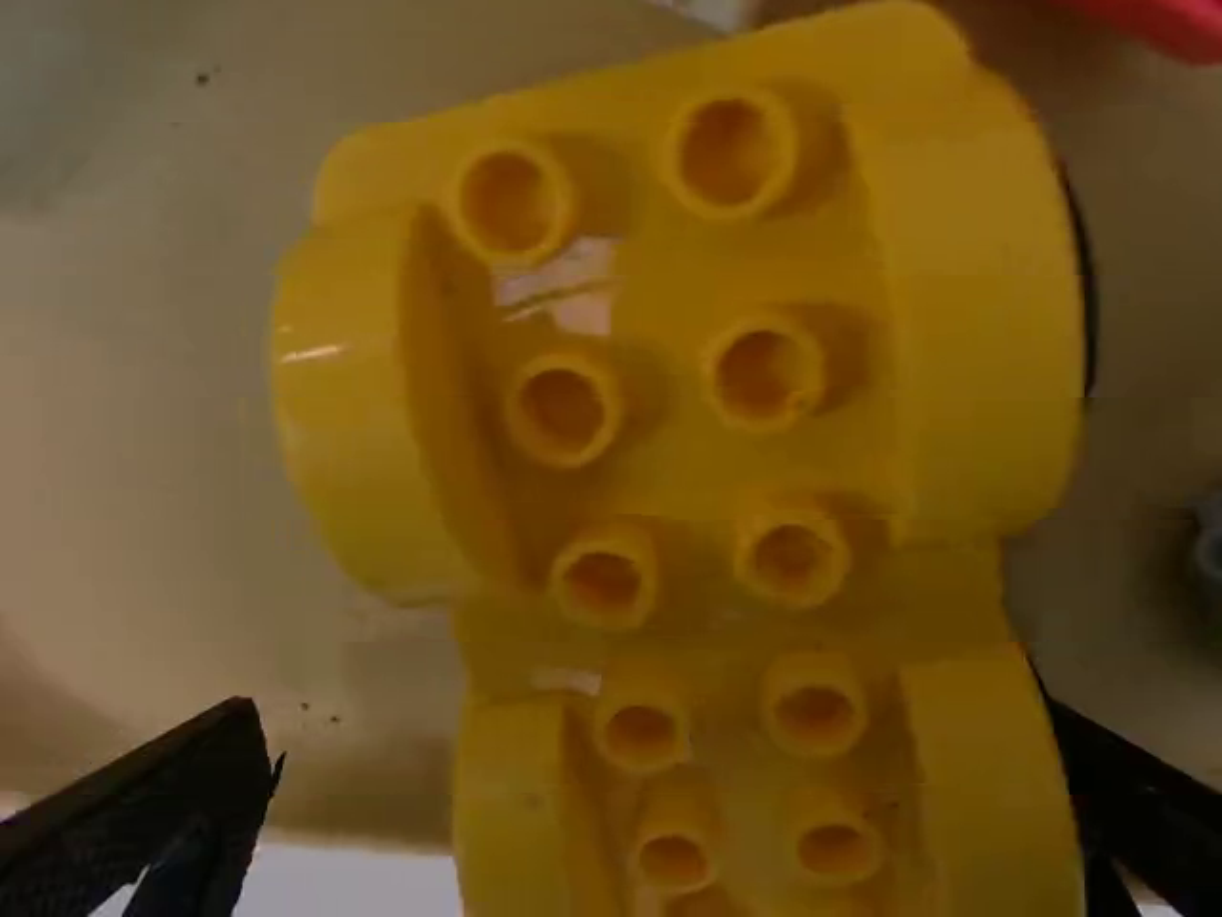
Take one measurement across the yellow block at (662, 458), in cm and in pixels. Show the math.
True size ~ 5.7 cm
Edge pixels: (285, 458), (1074, 458)
Apparent size = 1074 - 285 = 789 px
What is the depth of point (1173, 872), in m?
0.065
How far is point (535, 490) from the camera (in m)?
0.062
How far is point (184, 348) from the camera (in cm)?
8.7
